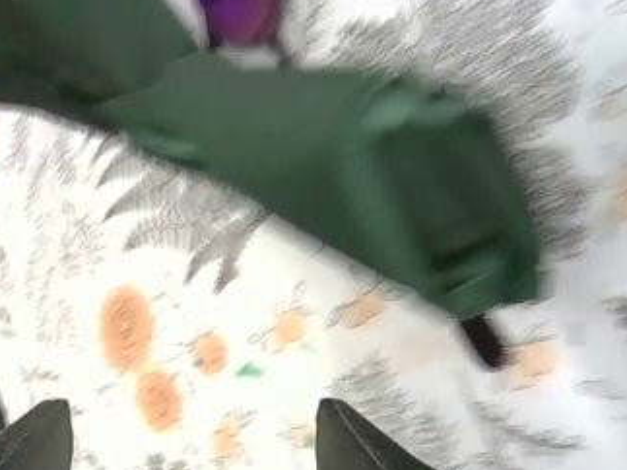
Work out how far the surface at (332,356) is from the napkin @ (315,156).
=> 5.3in
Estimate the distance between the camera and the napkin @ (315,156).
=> 6.7in
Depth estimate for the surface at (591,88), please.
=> 9.7in
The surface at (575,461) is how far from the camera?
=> 9.2in
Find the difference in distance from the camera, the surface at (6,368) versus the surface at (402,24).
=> 5.0in
